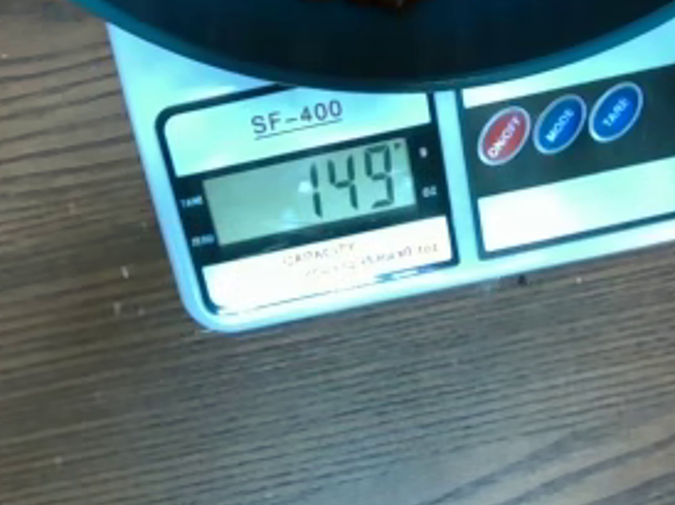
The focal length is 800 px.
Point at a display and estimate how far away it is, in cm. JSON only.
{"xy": [331, 185], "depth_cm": 20.5}
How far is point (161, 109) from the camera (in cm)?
19.6
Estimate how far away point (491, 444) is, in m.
0.242
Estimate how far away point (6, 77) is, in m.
0.213
